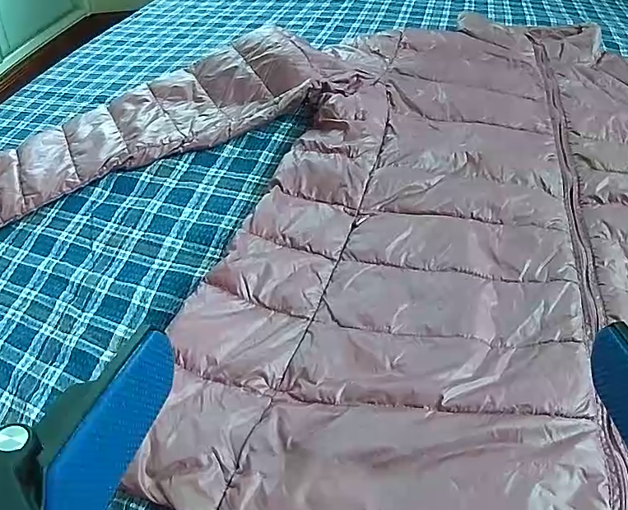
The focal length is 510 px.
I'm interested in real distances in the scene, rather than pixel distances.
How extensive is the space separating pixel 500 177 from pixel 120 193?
357 millimetres

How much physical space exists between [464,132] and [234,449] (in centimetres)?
35.6

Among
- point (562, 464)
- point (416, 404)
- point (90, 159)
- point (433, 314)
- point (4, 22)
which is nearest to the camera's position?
point (562, 464)

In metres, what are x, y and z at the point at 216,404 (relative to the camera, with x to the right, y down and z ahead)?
(-0.059, 0.088, 0.286)

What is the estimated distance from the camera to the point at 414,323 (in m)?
0.321

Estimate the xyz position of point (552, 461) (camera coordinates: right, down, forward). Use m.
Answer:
(0.121, 0.114, 0.230)

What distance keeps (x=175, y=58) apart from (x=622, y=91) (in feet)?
2.083

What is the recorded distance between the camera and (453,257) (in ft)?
1.176

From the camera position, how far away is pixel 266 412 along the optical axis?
0.281 meters

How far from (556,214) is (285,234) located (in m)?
0.224

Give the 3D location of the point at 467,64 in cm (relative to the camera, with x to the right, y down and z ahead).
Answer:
(18.3, -23.0, 56.2)

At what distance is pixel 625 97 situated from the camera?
514mm

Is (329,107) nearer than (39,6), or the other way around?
(329,107)

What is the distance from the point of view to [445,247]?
1.207 feet

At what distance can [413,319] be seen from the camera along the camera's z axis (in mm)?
324

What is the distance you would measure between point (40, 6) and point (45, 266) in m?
2.354

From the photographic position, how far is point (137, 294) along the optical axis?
38.4cm

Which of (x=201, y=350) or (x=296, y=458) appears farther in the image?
(x=201, y=350)

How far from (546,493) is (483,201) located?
0.818ft

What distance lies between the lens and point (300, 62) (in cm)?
53.1

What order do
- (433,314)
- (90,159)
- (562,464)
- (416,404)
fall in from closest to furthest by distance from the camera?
(562,464), (416,404), (433,314), (90,159)

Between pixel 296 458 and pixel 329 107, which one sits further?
pixel 329 107

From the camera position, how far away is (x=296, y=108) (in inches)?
20.41
